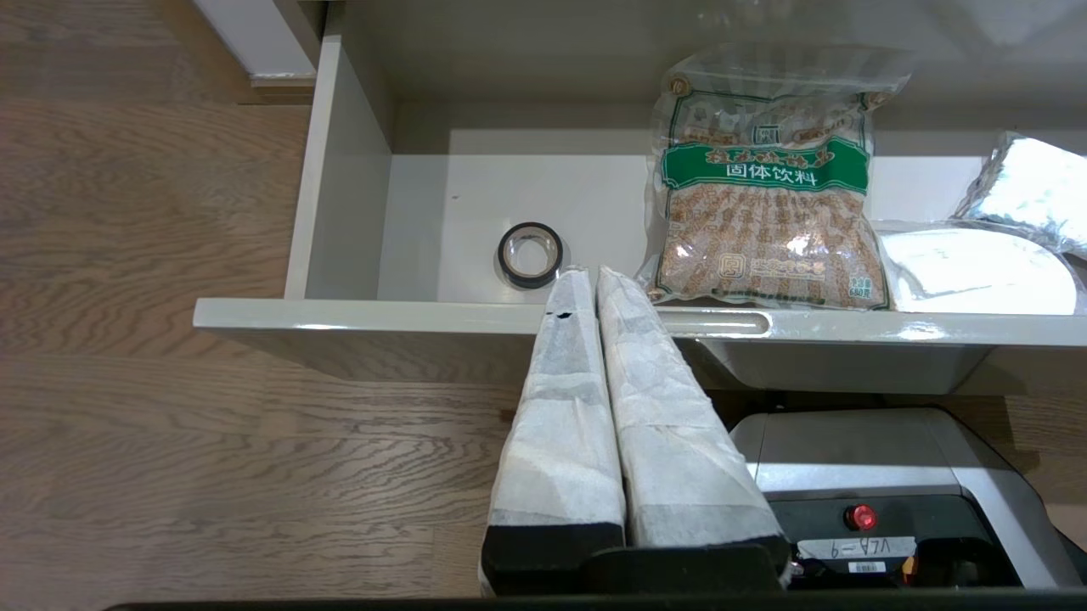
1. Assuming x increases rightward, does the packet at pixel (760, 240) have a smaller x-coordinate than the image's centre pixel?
No
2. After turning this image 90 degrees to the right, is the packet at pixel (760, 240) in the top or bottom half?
Bottom
